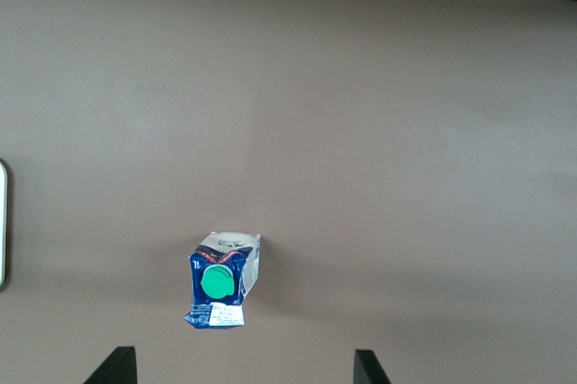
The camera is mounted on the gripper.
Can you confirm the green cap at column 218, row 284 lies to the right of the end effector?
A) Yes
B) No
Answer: B) No
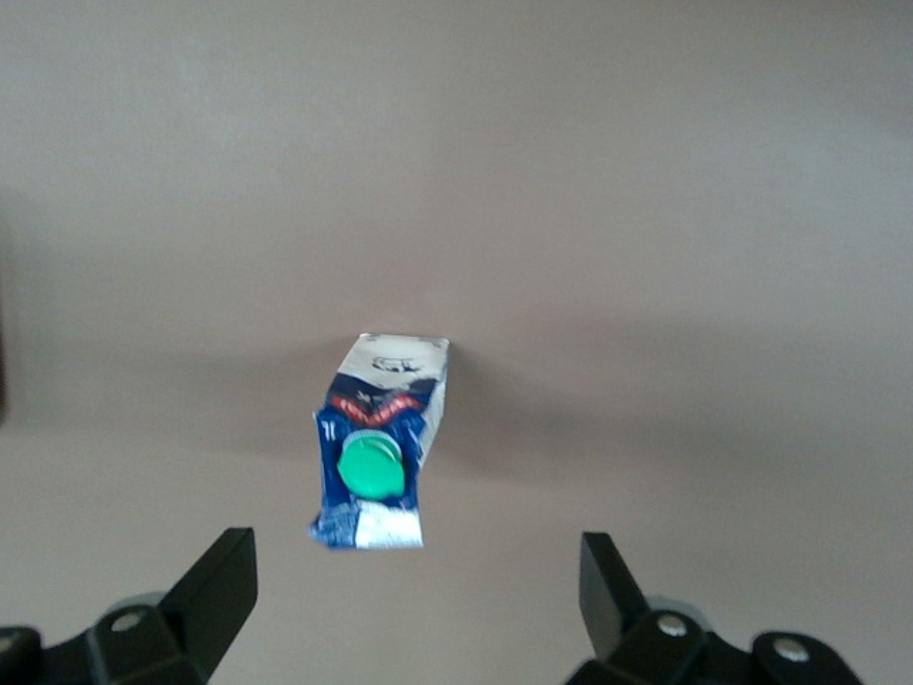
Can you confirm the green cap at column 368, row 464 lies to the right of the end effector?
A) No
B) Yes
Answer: A) No
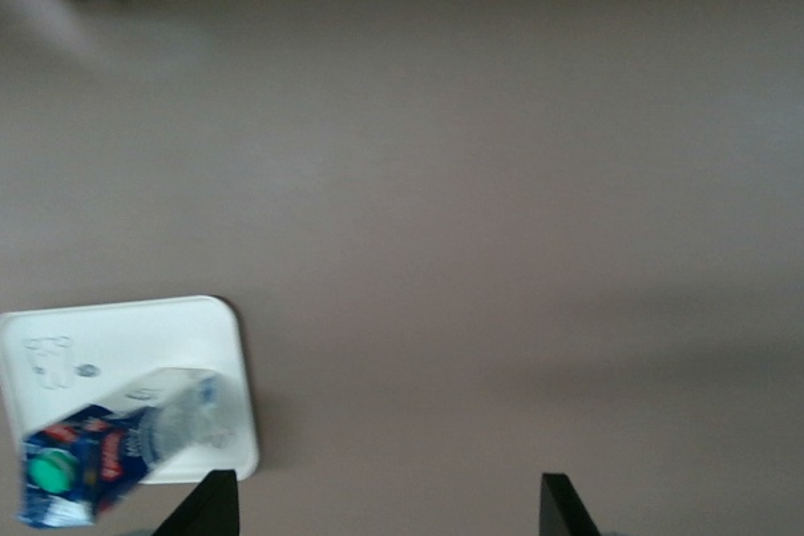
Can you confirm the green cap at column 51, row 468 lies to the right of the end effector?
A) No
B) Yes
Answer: A) No
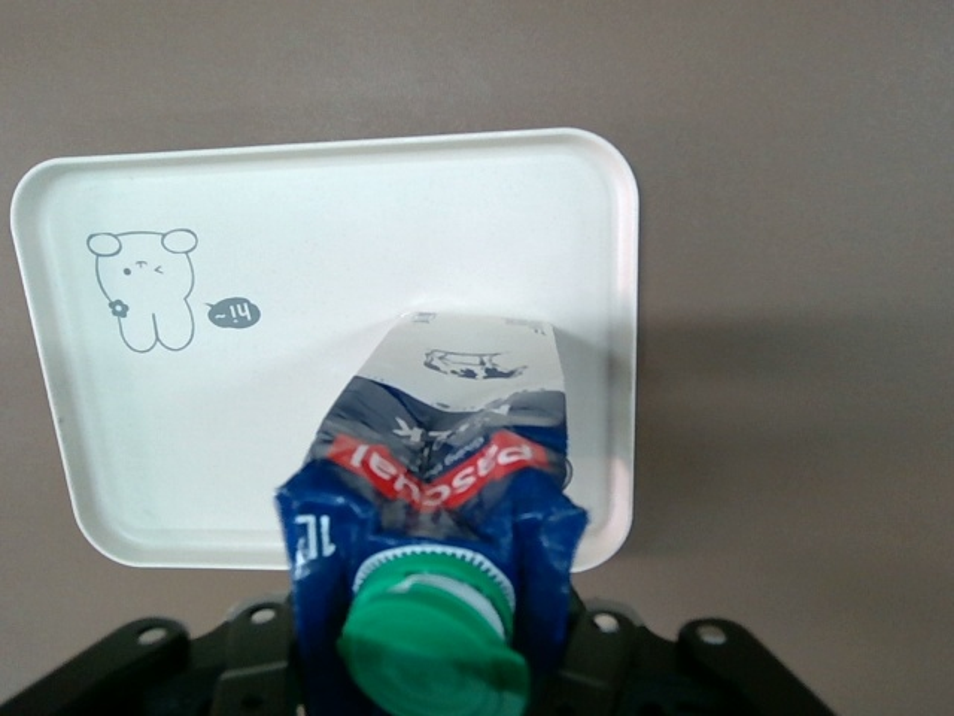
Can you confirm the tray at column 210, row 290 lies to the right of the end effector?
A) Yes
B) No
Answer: B) No
